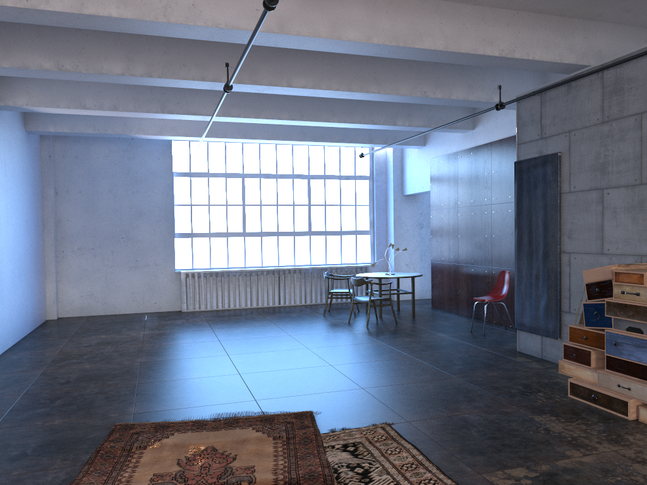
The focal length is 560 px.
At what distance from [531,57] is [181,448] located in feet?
17.1

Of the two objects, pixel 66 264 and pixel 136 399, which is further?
pixel 66 264

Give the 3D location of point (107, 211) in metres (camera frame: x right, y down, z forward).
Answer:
(-4.96, -0.90, 11.58)

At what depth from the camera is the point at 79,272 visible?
1143 centimetres

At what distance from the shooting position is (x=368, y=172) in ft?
44.4

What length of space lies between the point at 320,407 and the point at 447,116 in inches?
259

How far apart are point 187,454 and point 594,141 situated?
200 inches

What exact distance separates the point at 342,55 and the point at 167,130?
4495mm

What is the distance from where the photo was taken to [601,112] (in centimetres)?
594

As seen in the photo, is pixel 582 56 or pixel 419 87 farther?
pixel 419 87

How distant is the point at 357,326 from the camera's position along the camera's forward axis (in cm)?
967

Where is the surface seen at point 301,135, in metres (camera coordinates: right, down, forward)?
(-0.92, -2.39, 11.21)

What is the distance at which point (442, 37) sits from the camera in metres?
5.75

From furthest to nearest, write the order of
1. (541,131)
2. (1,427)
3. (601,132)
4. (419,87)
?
1. (419,87)
2. (541,131)
3. (601,132)
4. (1,427)

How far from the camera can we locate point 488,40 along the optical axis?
19.5 feet

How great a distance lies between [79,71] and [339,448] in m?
5.10

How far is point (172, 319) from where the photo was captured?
10854 mm

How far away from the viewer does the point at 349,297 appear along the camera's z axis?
1090 centimetres

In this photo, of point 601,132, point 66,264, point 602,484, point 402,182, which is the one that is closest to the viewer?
point 602,484

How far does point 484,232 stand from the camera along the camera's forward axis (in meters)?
9.94

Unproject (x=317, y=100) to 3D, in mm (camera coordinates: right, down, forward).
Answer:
(-497, -2566, 9280)

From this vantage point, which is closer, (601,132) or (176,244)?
(601,132)

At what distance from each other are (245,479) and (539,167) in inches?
202
